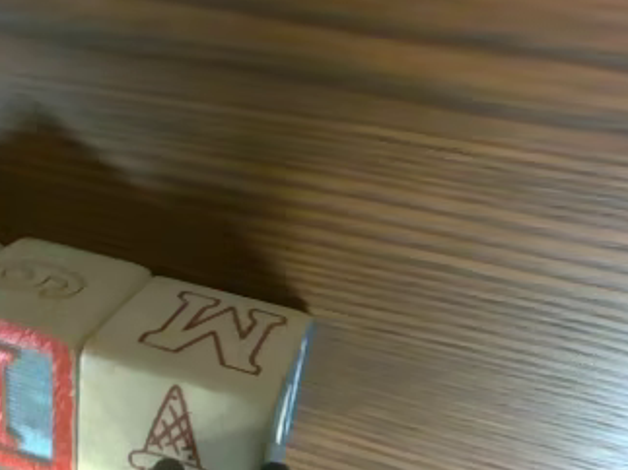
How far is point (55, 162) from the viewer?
11.5cm

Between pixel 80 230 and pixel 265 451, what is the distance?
0.059 meters

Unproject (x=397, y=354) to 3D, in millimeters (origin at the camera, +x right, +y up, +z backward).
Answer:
(14, -22, -116)

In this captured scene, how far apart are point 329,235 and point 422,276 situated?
1.7cm

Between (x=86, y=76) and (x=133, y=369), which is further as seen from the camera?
(x=86, y=76)

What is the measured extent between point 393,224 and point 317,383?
1.36 inches

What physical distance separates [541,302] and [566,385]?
16 mm

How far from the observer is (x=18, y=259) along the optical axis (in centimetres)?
11.0

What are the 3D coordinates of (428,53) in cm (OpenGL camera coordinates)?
(1.7, 2.7, -9.9)

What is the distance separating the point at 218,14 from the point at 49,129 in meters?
0.039

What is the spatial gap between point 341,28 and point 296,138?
1.9 cm

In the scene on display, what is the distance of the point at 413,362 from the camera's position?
11.6 cm

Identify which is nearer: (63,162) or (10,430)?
(10,430)

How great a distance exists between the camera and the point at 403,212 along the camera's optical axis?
0.353 feet

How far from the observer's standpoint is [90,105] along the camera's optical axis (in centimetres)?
11.1

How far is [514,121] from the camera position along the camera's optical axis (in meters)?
0.100

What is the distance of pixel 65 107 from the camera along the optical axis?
11.1 centimetres

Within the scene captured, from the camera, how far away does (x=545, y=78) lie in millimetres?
98

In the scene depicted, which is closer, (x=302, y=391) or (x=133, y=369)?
(x=133, y=369)

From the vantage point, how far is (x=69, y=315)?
0.313 feet

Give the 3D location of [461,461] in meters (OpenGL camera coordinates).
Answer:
(0.027, -0.042, -0.120)
